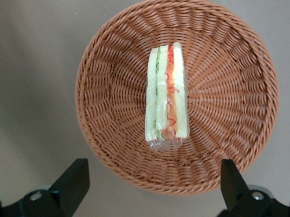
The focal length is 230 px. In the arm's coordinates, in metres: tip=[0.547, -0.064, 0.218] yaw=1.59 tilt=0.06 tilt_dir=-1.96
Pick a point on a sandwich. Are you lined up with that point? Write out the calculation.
Sandwich: pixel (167, 96)
Where the gripper would land: (167, 124)
Error right in the image ≈ -0.001 m
Error up in the image ≈ 0.029 m
Image right, in the arm's axes = (cos(yaw), sin(yaw)) = (cos(1.59), sin(1.59)) = (-0.019, 1.000)
Image up, in the arm's axes = (-sin(yaw), cos(yaw)) = (-1.000, -0.019)
Move = error right · image right + error up · image up = -0.001 · (-0.019, 1.000) + 0.029 · (-1.000, -0.019) = (-0.029, -0.002) m
Target = tip + move = (0.547, -0.064) + (-0.029, -0.002) = (0.518, -0.066) m
Length of the move = √((-0.029)² + (-0.002)²) = 0.029 m
Lined up (within 0.02 m)? 0.029 ≥ 0.02, so no
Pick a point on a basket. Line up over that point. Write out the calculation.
Basket: pixel (236, 93)
Where the gripper would land: (167, 124)
Error right in the image ≈ 0.102 m
Error up in the image ≈ 0.018 m
Image right, in the arm's axes = (cos(yaw), sin(yaw)) = (cos(1.59), sin(1.59)) = (-0.019, 1.000)
Image up, in the arm's axes = (-sin(yaw), cos(yaw)) = (-1.000, -0.019)
Move = error right · image right + error up · image up = 0.102 · (-0.019, 1.000) + 0.018 · (-1.000, -0.019) = (-0.020, 0.102) m
Target = tip + move = (0.547, -0.064) + (-0.020, 0.102) = (0.527, 0.038) m
Length of the move = √((-0.020)² + 0.102²) = 0.104 m
Lined up before moving (within 0.02 m)? 0.104 ≥ 0.02, so no
